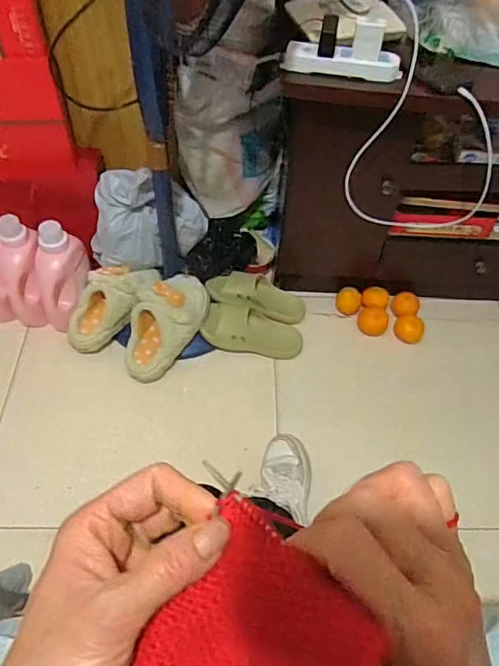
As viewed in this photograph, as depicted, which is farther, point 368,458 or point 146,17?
point 368,458

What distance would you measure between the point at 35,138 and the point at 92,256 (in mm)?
287

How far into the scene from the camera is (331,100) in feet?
2.963

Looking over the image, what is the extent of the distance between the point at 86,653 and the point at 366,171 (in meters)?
0.961

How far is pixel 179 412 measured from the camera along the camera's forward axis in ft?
3.944

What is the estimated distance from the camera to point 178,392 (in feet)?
4.065

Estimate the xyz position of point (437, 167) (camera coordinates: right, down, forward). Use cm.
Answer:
(38.1, -33.7, 107.9)

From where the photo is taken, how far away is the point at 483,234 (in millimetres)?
1210

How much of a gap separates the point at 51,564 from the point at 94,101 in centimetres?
106.3

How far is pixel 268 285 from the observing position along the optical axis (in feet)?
4.385

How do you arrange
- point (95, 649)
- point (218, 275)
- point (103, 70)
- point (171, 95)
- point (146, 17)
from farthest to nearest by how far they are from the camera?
1. point (218, 275)
2. point (103, 70)
3. point (171, 95)
4. point (146, 17)
5. point (95, 649)

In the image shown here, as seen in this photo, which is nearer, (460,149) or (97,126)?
(460,149)

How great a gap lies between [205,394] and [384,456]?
422 mm

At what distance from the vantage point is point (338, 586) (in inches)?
7.26

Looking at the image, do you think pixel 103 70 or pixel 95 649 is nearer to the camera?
pixel 95 649

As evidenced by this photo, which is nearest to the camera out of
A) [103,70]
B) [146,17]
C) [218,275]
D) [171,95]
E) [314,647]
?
[314,647]

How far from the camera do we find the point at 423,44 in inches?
36.61

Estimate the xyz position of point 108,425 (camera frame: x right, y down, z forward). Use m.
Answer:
(-0.308, 0.202, 1.159)

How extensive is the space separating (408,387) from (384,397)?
0.067 meters

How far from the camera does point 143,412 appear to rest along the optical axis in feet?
3.934

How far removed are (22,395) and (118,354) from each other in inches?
9.30

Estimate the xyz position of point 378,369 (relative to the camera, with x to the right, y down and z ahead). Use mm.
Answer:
(301, 85, 1240)

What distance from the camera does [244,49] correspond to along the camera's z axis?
0.975 m
